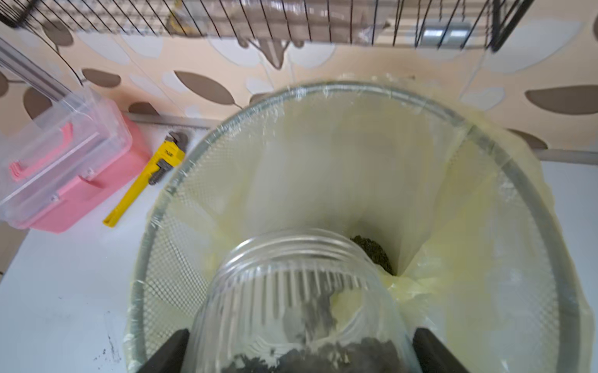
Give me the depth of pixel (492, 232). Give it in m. Around 0.163 m.
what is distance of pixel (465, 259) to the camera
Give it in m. Around 0.178 m.
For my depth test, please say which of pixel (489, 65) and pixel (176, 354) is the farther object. Pixel (489, 65).
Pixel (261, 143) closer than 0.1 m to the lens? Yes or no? No.
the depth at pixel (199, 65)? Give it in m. Around 0.477 m.
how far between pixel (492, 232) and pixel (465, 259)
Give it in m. Around 0.026 m.
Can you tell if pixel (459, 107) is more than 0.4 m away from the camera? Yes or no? No.
